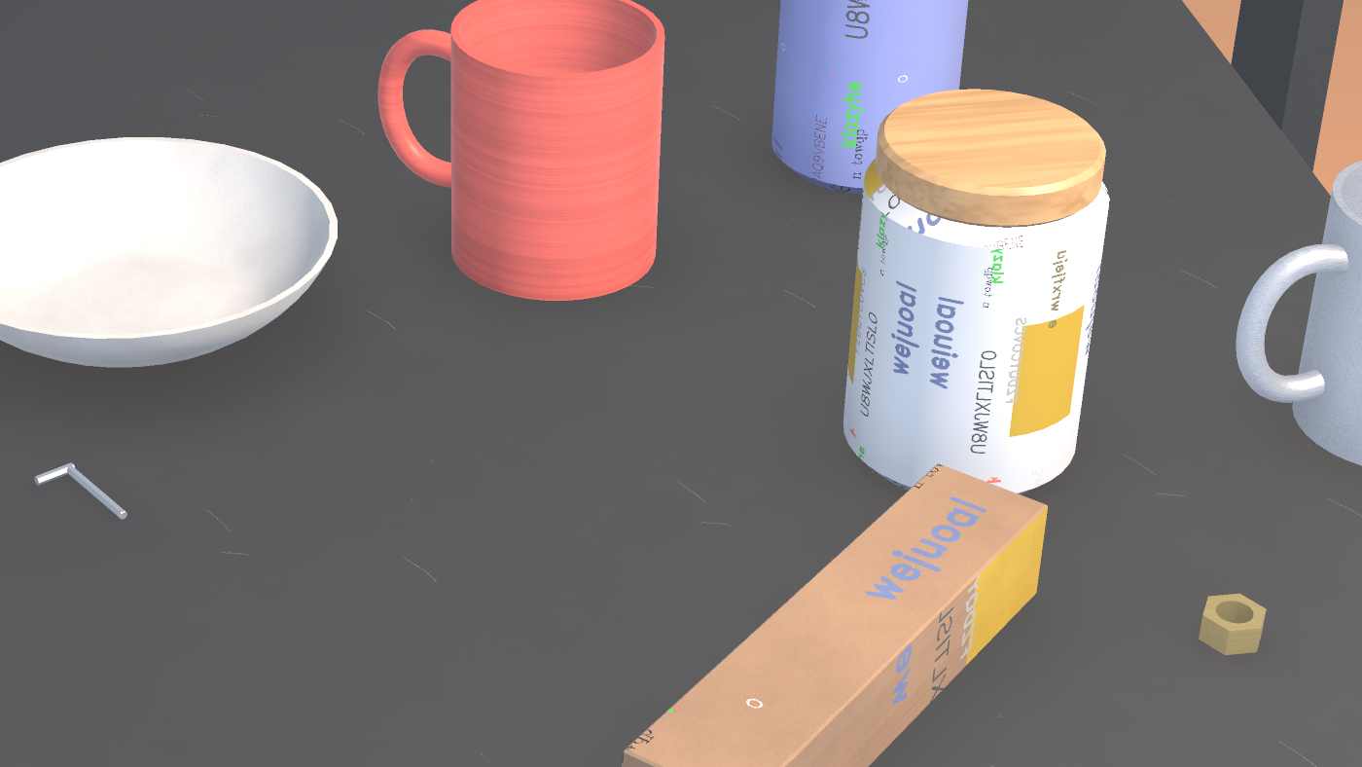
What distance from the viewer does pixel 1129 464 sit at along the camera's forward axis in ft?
3.34

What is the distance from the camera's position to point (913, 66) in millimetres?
1152

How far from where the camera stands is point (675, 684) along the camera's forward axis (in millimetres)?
898

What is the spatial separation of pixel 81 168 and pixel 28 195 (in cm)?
2.4

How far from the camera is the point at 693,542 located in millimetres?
965

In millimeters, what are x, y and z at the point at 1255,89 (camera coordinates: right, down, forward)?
(504, -258, 2472)

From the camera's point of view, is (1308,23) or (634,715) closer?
(634,715)

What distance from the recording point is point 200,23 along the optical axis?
4.271 feet

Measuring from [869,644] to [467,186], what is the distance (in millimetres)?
314

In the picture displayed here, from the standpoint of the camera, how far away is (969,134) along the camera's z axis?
0.96 m

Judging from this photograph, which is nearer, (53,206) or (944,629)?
(944,629)

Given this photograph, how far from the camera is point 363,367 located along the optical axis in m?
1.05

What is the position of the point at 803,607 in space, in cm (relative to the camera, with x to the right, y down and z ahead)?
(3.8, 7.0, 87.4)

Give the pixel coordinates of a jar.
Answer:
[975, 288]

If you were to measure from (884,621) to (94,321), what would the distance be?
358 mm

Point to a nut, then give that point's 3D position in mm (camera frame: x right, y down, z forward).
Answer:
(1232, 624), at (180, 79, 921)

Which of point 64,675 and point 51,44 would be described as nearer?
point 64,675

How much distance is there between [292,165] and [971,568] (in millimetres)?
416

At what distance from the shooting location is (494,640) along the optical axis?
2.998 ft
